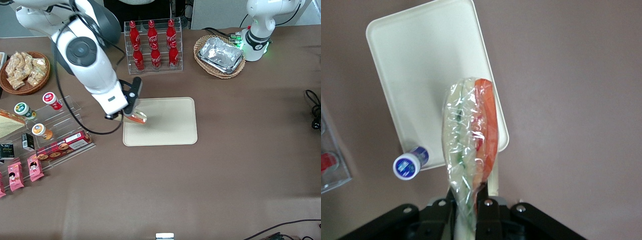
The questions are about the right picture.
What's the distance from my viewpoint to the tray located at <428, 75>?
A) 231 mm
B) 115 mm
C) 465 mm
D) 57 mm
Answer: C) 465 mm
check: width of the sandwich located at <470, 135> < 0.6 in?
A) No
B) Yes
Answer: A) No
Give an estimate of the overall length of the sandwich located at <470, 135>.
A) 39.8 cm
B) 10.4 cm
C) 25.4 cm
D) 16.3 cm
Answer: B) 10.4 cm
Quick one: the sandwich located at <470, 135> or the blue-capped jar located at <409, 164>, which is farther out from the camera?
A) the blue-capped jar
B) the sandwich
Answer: A) the blue-capped jar
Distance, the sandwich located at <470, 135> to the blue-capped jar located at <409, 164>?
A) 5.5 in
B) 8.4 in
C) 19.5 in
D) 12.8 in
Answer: D) 12.8 in
